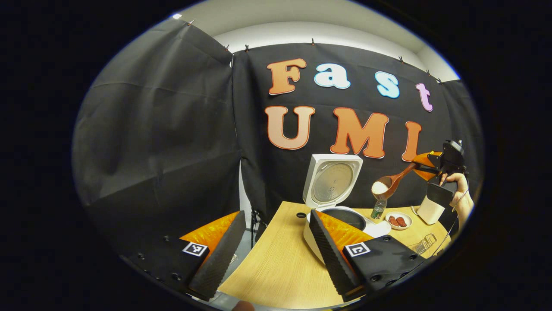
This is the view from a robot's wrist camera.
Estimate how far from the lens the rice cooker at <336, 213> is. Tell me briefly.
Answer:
From the lens, the rice cooker at <336, 213> is about 51.7 centimeters away.
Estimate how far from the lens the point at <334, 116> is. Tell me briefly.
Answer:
From the lens, the point at <334, 116> is about 74.2 centimeters away.
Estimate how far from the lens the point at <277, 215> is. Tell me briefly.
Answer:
From the lens, the point at <277, 215> is about 73.5 centimeters away.
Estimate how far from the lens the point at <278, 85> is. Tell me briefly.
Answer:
From the lens, the point at <278, 85> is about 82.9 centimeters away.
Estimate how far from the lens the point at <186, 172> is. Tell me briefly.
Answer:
From the lens, the point at <186, 172> is about 55.4 centimeters away.
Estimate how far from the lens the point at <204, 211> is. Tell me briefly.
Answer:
From the lens, the point at <204, 211> is about 65.9 centimeters away.
